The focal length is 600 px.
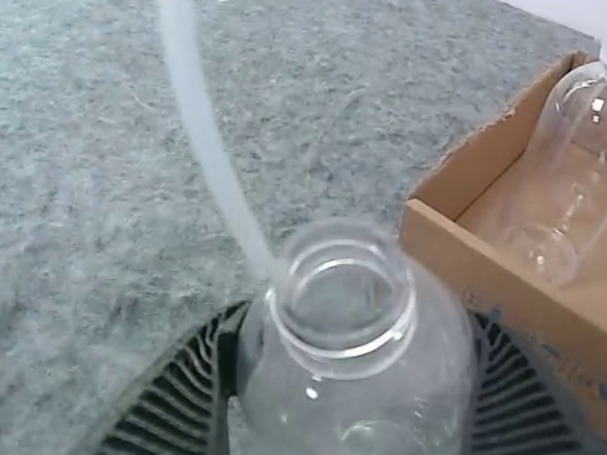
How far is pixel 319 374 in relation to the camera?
0.115m

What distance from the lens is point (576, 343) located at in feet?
0.642

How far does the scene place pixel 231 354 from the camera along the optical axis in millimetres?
120

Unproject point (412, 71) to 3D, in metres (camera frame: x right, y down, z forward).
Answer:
(0.069, -0.099, 0.370)

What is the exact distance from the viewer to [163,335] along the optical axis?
0.239 metres

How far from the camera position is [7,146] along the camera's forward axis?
12.07 inches

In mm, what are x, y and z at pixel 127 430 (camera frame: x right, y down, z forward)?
(-26, 30, 93)

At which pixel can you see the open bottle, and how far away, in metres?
[348,368], 0.114 metres

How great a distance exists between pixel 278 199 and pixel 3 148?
13.5 cm

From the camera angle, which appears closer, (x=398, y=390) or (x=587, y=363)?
(x=398, y=390)

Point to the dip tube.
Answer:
(198, 102)

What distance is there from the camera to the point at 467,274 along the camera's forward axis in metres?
0.216

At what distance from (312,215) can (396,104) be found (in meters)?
0.103

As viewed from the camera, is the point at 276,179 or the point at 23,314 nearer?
the point at 23,314

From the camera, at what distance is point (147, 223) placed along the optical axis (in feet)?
0.907

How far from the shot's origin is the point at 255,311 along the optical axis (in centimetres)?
12.4

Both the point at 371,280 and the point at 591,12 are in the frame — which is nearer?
the point at 371,280

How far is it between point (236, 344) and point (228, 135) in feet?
0.696

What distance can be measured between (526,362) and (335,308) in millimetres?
36
